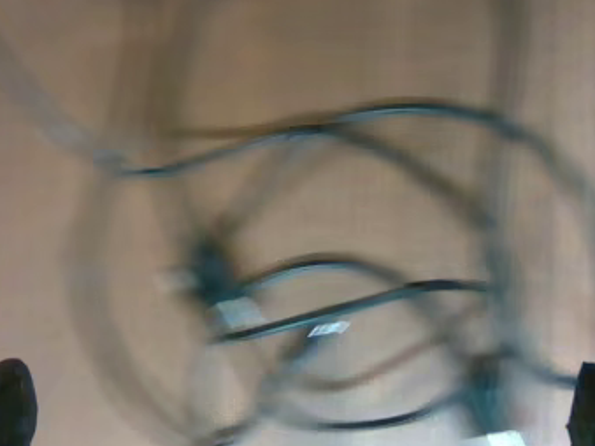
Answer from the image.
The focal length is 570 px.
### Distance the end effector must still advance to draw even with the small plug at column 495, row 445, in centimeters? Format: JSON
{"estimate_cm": 8.5}

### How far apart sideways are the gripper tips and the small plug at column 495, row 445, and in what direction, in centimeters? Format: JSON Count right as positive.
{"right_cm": 7.0}

